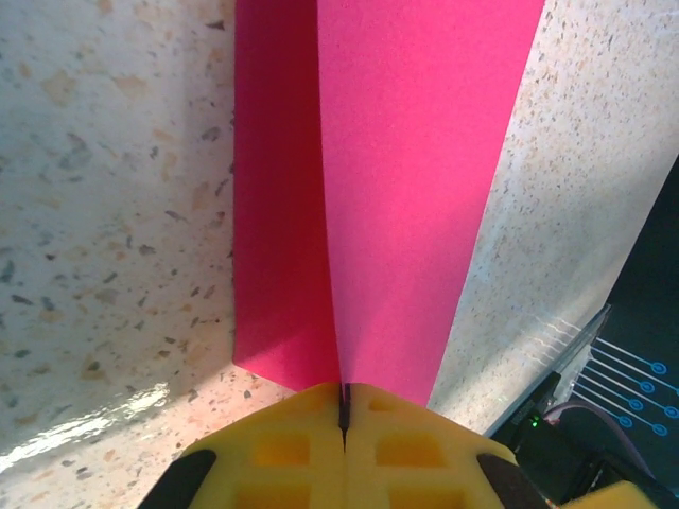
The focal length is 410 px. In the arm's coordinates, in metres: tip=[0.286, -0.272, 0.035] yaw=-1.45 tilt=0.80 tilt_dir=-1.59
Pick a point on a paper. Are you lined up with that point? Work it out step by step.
Paper: at (416, 79)
Where the gripper would land if it went straight down: (311, 377)
Gap right in the image ≈ 0.046 m
Gap up in the image ≈ 0.061 m
Image right, in the arm's axes = (cos(yaw), sin(yaw)) = (cos(-1.45), sin(-1.45)) = (0.121, -0.993)
Image up, in the arm's axes = (-sin(yaw), cos(yaw)) = (0.993, 0.121)
Move = gap right × image right + gap up × image up = 0.046 × (0.121, -0.993) + 0.061 × (0.993, 0.121) = (0.066, -0.038) m
New position = tip + move = (0.286, -0.272) + (0.066, -0.038) = (0.352, -0.310) m
Length of the move = √(0.066² + (-0.038)²) = 0.076 m
Lined up (within 0.02 m)? 0.076 ≥ 0.02, so no
